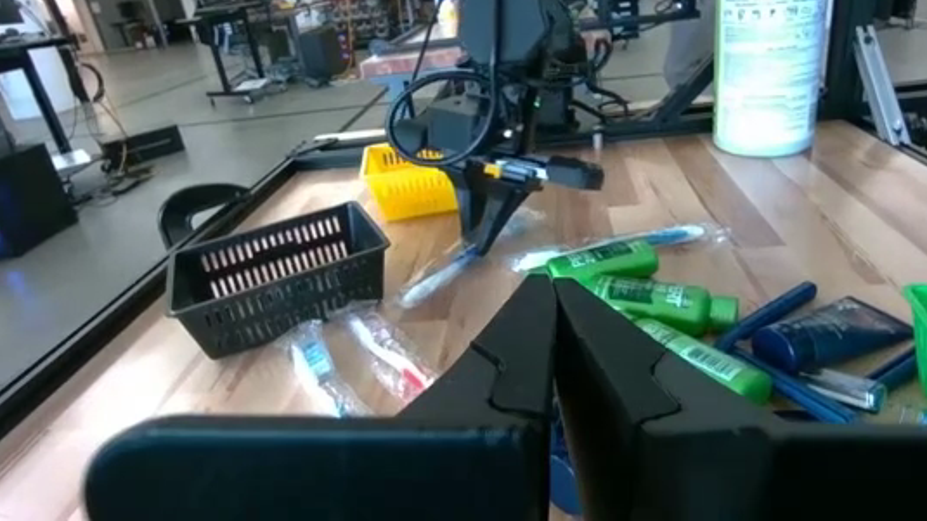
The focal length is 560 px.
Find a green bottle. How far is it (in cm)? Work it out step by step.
Pixel: (621, 258)
Opposite edges: (548, 268), (656, 256)
Apparent span = √((656 - 548)² + (268 - 256)²) = 109 px
Physical span ≈ 8.1 cm
Depth = focal length · physical span / apparent span = 560 · 8.1 / 109 = 41.6 cm
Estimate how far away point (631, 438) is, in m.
0.060
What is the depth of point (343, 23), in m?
4.597
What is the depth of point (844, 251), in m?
0.428
